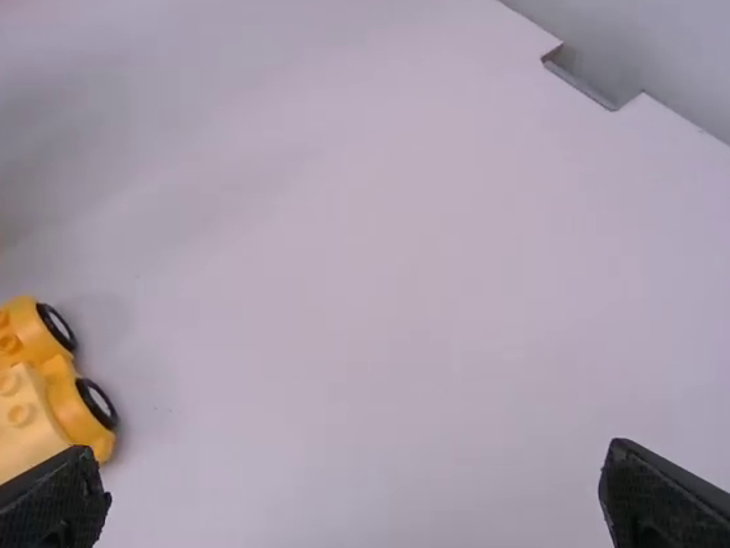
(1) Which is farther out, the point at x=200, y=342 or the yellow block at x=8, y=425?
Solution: point at x=200, y=342
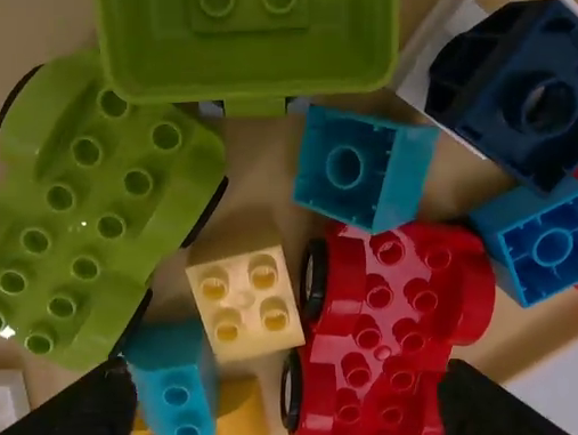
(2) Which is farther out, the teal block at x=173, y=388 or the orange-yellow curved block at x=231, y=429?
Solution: orange-yellow curved block
